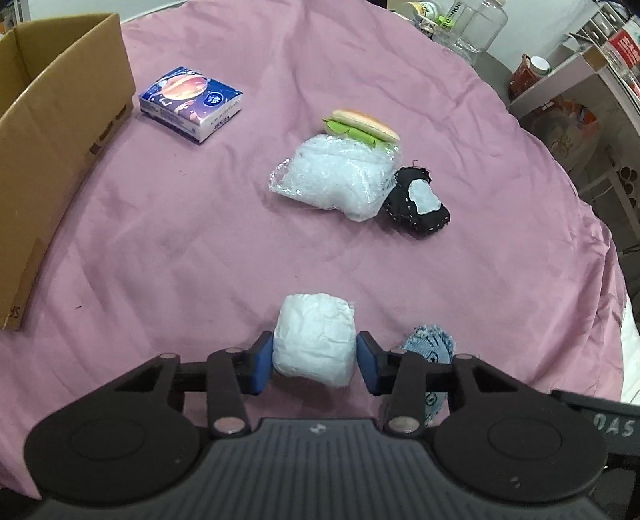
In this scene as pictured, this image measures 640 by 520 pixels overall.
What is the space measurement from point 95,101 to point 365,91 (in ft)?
0.802

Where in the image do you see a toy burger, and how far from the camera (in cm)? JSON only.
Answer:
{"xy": [362, 126], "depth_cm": 20.5}

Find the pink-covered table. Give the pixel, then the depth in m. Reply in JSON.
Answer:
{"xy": [180, 240], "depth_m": 0.167}

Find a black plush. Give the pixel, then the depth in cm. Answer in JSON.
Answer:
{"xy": [418, 202], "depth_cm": 19.8}

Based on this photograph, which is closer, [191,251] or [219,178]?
[191,251]

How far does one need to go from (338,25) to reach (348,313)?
0.382m

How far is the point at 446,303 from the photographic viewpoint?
0.197 metres

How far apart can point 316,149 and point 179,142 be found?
0.337 ft

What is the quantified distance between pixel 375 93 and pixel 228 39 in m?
0.172

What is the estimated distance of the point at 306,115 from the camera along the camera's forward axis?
22.6 centimetres

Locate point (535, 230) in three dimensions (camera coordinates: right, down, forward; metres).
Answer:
(0.246, -0.040, 0.267)

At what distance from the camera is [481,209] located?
249 mm

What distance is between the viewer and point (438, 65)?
339mm

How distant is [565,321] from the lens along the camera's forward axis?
0.239 meters

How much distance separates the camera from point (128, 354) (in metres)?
0.136

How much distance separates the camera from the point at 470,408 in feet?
0.198

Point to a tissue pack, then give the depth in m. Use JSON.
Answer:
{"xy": [191, 103], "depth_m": 0.180}

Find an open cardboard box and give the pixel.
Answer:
[52, 132]

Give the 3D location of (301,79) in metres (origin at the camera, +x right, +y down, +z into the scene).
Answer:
(-0.014, -0.177, 0.242)

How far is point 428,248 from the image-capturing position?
21.0cm

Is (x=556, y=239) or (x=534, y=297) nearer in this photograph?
(x=534, y=297)

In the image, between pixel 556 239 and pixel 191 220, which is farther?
pixel 556 239
